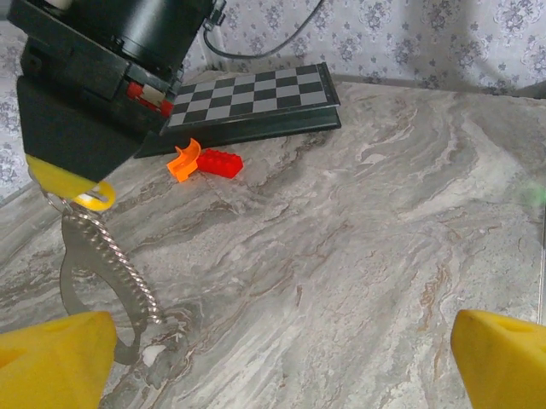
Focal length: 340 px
Toward the red block at 223,164, does the chessboard at 291,101 need to move up or down in the image?
down
If the gripper fingers can only open to 1.3cm, is the red block at 223,164 narrow enough to fit between them? Return a boolean.
false
